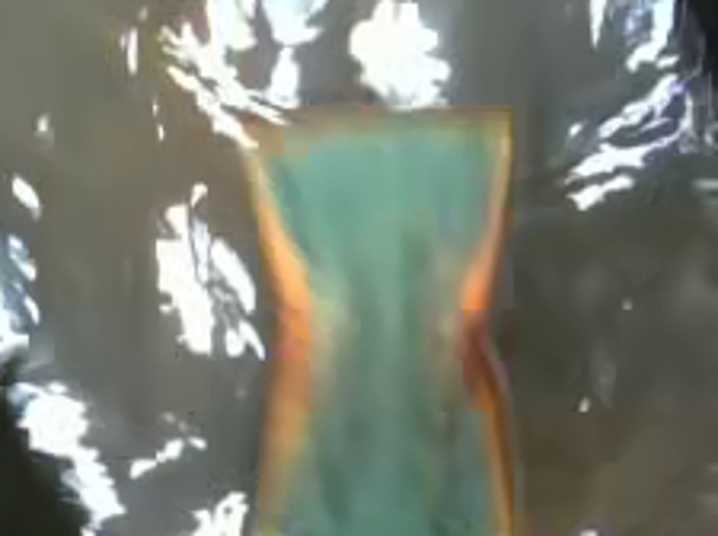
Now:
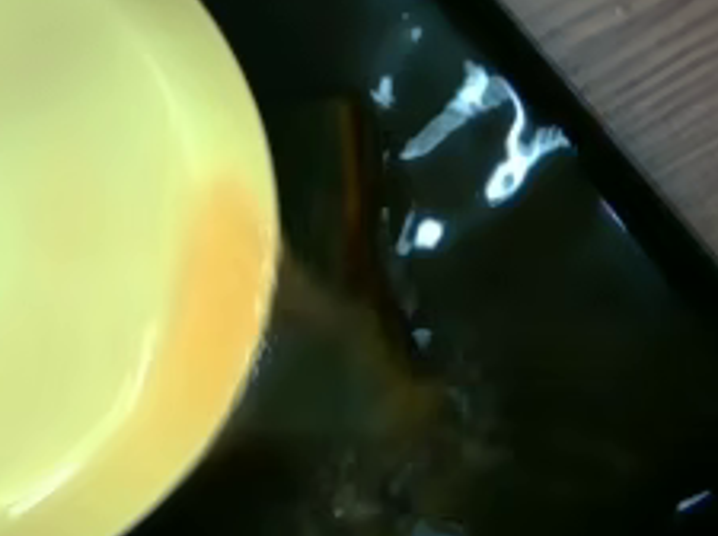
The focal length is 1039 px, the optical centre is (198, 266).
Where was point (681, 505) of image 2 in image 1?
out of view
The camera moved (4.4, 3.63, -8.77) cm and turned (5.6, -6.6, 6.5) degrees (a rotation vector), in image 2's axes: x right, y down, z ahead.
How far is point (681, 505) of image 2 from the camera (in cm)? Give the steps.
Match in image 1: out of view, so can't triangulate
Depth by eye ~ 28.7 cm
